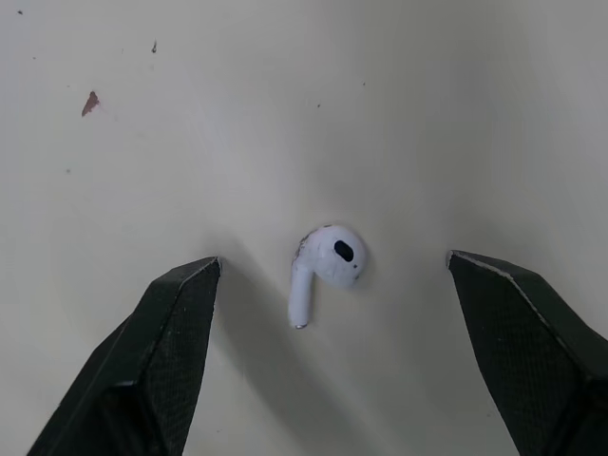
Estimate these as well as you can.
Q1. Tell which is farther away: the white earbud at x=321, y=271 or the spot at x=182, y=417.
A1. When the white earbud at x=321, y=271 and the spot at x=182, y=417 are compared by camera distance, the farther is the white earbud at x=321, y=271.

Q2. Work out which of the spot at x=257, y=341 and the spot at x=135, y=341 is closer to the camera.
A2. Checking the spot at x=257, y=341 against the spot at x=135, y=341, the one with less depth is the spot at x=135, y=341.

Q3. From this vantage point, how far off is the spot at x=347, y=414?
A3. The camera is separated from the spot at x=347, y=414 by 11.3cm.

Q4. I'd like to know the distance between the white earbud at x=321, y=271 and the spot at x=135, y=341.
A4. The white earbud at x=321, y=271 and the spot at x=135, y=341 sit about 5.0cm from each other.

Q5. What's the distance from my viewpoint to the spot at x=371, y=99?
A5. From the look of it, the spot at x=371, y=99 is 9.6cm from the camera.

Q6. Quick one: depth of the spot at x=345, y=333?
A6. The depth of the spot at x=345, y=333 is 10.7cm.

